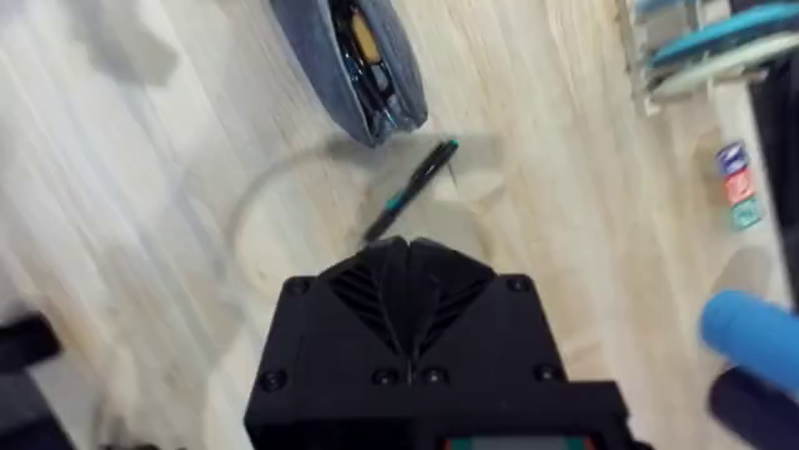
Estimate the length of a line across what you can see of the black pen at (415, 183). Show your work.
Physical size ≈ 13.0 cm
Edges: (364, 240), (454, 140)
Apparent size = √((454 − 364)² + (240 − 140)²) = 135 px
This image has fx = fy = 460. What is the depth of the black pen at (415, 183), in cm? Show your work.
Depth = focal length × physical size ÷ apparent size = 460 × 13.0 ÷ 135 = 44.3 cm
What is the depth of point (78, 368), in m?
0.440
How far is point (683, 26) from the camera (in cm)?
43.4
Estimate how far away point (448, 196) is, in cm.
45.3
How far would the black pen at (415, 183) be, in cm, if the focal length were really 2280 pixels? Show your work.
Depth = focal length × physical size ÷ apparent size = 2280 × 13.0 ÷ 135 = 219.6 cm
